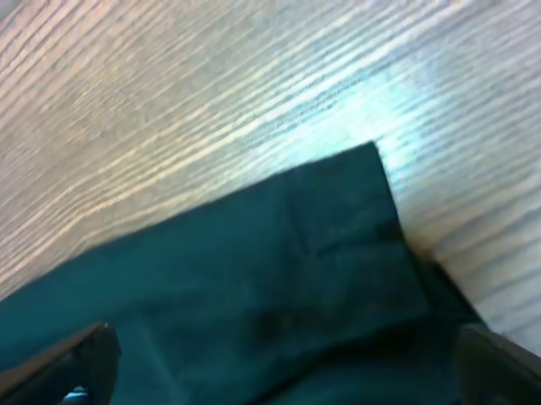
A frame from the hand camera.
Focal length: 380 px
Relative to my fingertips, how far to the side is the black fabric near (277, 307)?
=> left 5 mm
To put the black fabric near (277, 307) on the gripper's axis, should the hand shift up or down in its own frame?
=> down
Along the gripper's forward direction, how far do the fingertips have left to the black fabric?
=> around 90 mm
